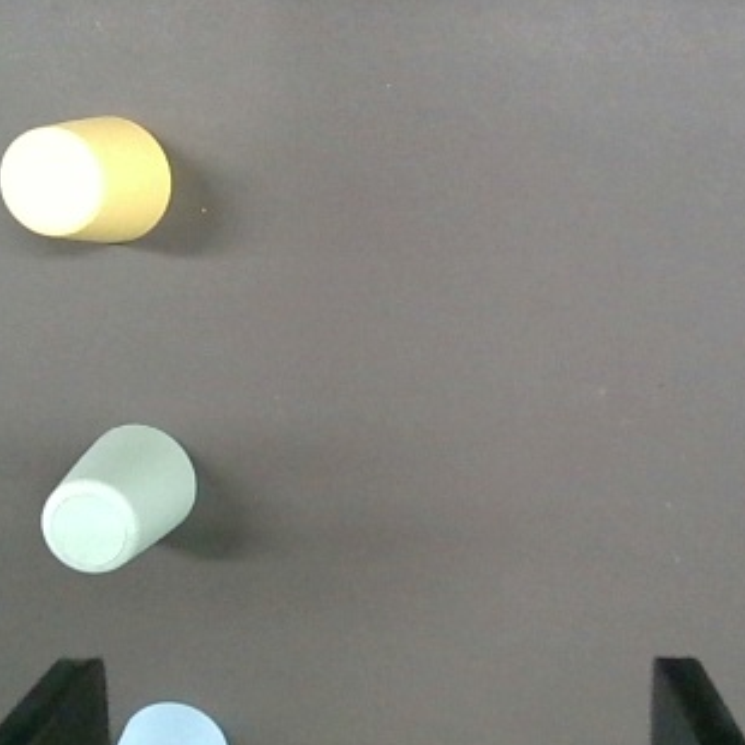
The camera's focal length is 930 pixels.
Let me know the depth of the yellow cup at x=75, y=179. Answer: Approx. 479 millimeters
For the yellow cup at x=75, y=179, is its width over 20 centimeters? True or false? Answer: False
